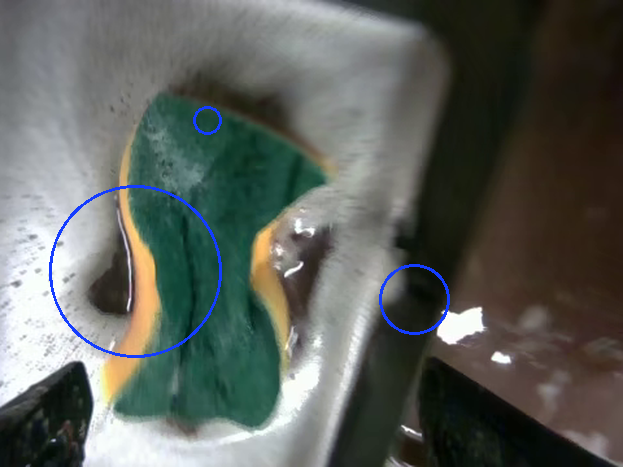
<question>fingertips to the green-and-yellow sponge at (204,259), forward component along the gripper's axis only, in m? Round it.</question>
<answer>0.05 m</answer>
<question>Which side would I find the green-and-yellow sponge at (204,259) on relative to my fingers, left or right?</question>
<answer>left</answer>
